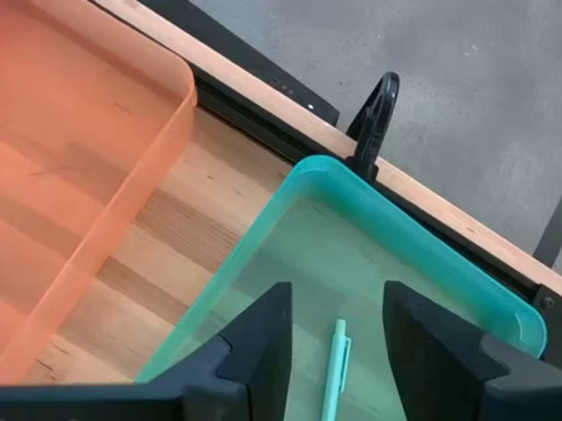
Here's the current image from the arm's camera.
Is the tool tip left of the black clamp at 373,114?
A) Yes
B) No
Answer:
A
What is the forward (approach-axis) distance from the jaw tips to the teal pen at 334,378?
A) 6.9 centimeters
B) 9.7 centimeters
C) 13.7 centimeters
Answer:
C
What's the forward offset of the black clamp at 373,114 from the fingertips along the tool axis?
A) 13.8 centimeters
B) 30.3 centimeters
C) 44.8 centimeters
D) 20.4 centimeters
Answer:
D
Per the end effector's camera, does it need to go up or down to point at the teal pen at 334,378?
A) down
B) up
Answer:
A
